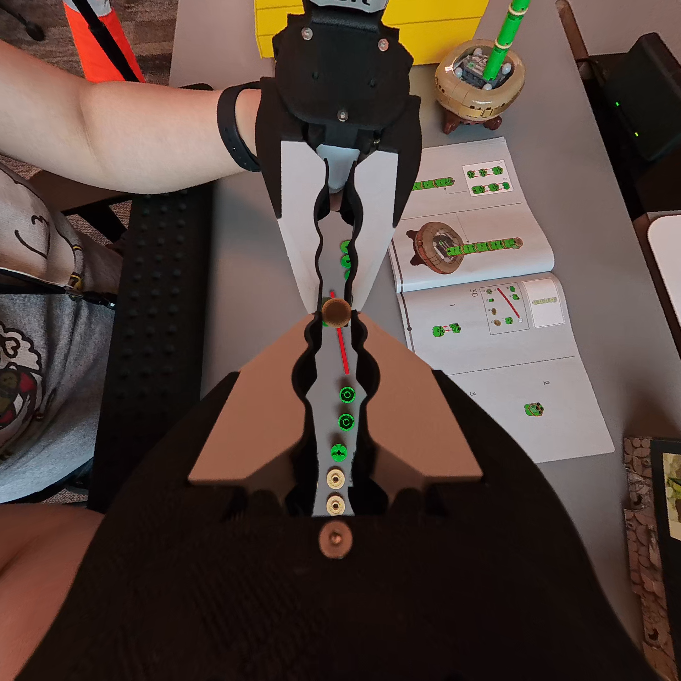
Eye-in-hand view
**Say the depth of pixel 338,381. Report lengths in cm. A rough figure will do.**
Around 30cm.

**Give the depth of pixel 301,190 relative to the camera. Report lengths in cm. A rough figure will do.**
Around 16cm.

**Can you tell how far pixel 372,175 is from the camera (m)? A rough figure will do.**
Around 0.16m.

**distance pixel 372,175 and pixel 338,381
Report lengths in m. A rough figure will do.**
Around 0.20m.

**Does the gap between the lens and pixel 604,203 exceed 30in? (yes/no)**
No.

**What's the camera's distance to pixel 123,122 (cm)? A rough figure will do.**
Around 28cm.

